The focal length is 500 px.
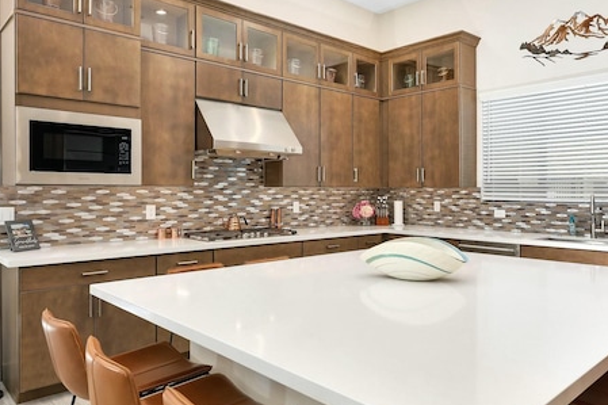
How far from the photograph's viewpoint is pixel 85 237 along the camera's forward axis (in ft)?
12.3

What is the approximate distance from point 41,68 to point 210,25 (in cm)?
140

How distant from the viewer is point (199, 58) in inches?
159

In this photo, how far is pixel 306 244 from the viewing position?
427 centimetres

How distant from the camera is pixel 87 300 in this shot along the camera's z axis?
126 inches

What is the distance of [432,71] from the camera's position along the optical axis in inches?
194

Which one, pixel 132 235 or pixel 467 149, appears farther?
pixel 467 149

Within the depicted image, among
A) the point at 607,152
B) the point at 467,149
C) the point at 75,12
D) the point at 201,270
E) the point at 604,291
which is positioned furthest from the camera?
the point at 467,149

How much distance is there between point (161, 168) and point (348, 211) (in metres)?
2.29

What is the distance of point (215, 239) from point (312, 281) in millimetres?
1956

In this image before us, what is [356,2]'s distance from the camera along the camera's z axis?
5.43m

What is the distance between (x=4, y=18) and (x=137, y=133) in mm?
1033

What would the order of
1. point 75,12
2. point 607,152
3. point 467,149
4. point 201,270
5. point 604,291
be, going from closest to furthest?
1. point 604,291
2. point 201,270
3. point 75,12
4. point 607,152
5. point 467,149

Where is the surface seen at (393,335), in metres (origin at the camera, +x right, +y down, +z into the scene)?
(0.23, 0.34, 1.27)

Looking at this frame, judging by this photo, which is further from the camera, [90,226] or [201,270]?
[90,226]

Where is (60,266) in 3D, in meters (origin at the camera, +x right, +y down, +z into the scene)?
(-1.42, 0.37, 3.11)

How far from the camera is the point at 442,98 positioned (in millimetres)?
4782

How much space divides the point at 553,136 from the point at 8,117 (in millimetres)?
4190

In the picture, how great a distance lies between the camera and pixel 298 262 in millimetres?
2583

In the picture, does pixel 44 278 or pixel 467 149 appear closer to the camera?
pixel 44 278

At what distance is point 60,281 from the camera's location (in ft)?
10.2

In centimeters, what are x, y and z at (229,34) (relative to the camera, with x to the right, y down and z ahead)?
(-61, -141, 426)

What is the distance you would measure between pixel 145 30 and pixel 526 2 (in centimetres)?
331
